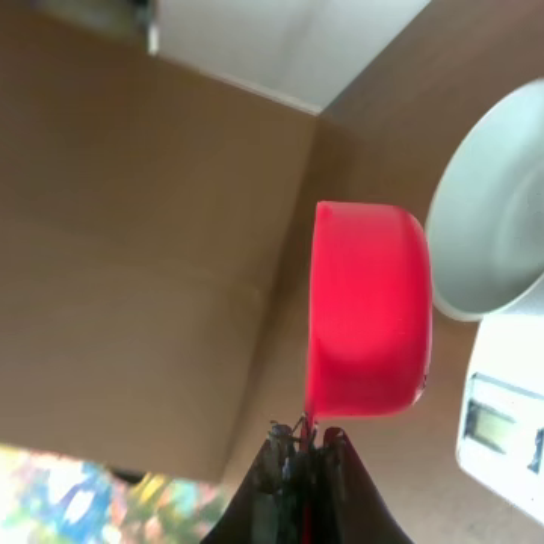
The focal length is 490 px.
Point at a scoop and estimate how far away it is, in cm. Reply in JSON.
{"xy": [369, 342], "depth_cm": 9.3}
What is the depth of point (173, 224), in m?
0.988
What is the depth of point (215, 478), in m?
0.991
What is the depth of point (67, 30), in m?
0.958
